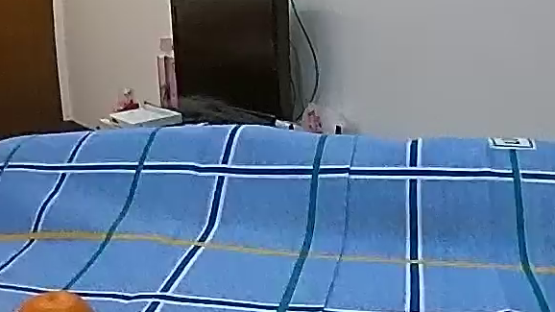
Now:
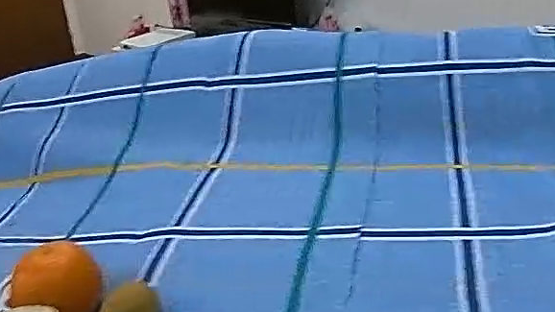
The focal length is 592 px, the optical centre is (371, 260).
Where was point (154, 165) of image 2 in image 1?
[144, 237]
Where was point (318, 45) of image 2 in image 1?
[299, 144]
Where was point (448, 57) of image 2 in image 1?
[414, 163]
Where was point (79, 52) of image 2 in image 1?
[68, 118]
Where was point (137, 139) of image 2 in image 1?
[131, 212]
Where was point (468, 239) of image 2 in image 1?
out of view
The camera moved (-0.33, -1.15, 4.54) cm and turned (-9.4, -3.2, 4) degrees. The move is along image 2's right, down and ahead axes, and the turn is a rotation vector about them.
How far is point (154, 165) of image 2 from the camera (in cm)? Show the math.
In image 1: (144, 237)
Lens distortion: too large to triangulate
Depth ≈ 38.4 cm
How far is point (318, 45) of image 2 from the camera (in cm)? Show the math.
In image 1: (299, 144)
Lens distortion: too large to triangulate
Depth ≈ 40.8 cm
